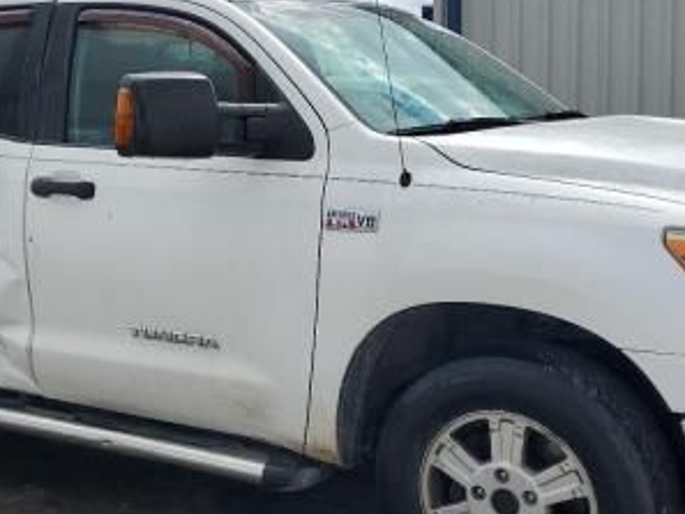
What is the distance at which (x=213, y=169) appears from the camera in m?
3.86

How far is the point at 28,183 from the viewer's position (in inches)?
168

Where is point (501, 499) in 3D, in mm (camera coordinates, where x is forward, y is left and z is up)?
(3483, -434, -662)

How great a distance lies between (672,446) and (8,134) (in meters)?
2.48

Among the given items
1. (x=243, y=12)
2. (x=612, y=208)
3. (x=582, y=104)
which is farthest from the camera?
(x=582, y=104)

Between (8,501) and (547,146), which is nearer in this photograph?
(547,146)

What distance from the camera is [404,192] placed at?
3557 mm

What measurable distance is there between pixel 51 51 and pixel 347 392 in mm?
1659

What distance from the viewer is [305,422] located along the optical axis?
3.79 m

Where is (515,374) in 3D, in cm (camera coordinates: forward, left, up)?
(341, -46, -31)

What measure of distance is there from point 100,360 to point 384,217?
1177 millimetres

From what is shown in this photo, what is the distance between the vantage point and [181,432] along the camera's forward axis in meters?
4.13

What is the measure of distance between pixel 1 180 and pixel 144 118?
1022 millimetres

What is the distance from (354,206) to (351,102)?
0.37 metres

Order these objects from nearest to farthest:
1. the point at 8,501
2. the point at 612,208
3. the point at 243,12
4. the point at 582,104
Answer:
the point at 612,208
the point at 243,12
the point at 8,501
the point at 582,104

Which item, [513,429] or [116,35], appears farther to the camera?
[116,35]

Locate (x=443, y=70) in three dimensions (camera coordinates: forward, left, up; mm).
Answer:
(4392, -354, 654)

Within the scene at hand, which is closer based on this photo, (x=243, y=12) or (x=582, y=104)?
(x=243, y=12)

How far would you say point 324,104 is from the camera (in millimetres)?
3750

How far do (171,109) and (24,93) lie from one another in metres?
1.06

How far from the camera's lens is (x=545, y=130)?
13.0 ft

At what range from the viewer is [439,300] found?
3486mm

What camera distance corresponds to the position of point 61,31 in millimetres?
4364
